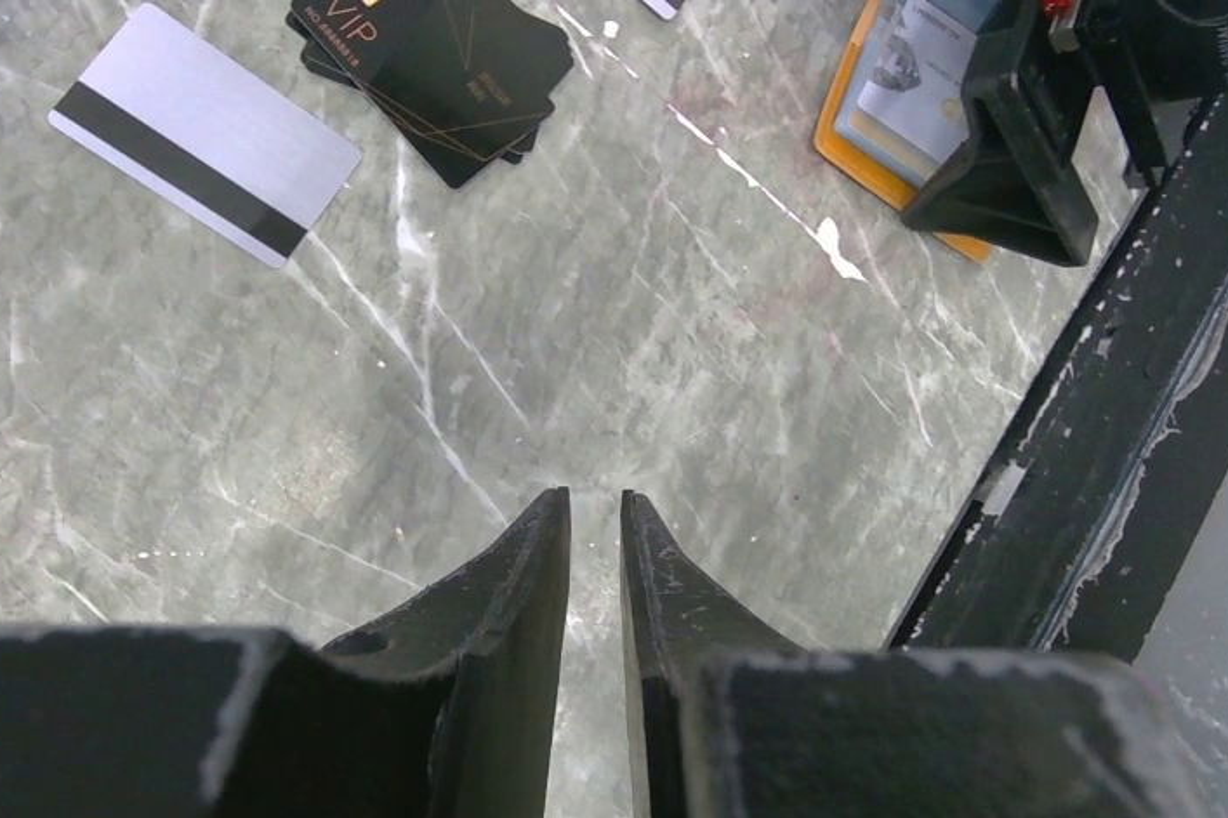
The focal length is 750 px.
With the gripper opened to 5 inches, will the silver black-striped card fit between the fingers? Format: JSON
=> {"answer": true}
I want to know how far the silver black-striped card is from the camera. [inches] No need to be exact. Format: JSON
=> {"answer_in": 10}
